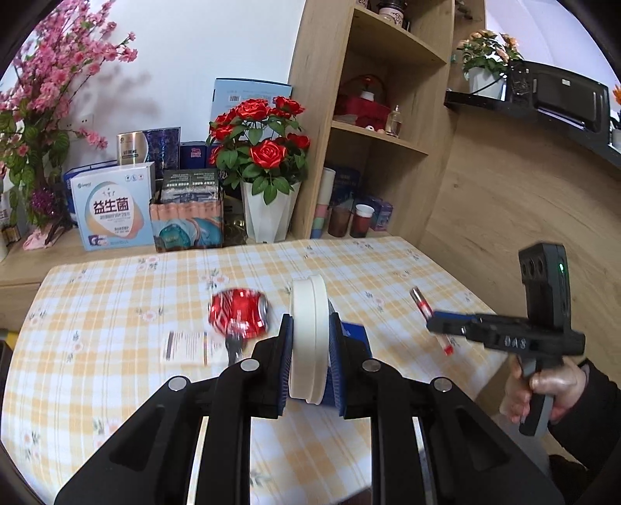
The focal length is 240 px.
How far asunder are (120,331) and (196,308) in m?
0.162

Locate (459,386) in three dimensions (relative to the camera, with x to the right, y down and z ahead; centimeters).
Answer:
(28.5, 24.2, 33.7)

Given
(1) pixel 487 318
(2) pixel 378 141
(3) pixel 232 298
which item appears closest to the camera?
(1) pixel 487 318

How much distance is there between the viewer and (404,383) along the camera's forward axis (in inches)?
2.71

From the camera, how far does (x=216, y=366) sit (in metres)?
0.318

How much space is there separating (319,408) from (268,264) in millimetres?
369

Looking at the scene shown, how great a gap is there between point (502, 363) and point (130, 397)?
0.744 metres

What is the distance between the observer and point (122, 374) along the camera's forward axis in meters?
0.251

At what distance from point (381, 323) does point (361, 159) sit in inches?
31.67

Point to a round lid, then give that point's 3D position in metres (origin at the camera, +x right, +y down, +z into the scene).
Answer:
[309, 334], at (0.001, 0.040, 0.120)

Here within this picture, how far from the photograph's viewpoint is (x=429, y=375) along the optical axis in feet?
1.180

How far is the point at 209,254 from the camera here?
572 mm

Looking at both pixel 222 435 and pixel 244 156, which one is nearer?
pixel 222 435

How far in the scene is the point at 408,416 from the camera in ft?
0.180

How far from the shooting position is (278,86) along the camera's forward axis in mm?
675

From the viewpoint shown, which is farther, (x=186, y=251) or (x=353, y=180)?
(x=353, y=180)

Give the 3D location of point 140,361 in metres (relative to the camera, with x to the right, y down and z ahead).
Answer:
(-0.267, 0.164, 0.284)

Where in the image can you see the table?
(117, 389)

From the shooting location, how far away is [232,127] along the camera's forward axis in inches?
19.52
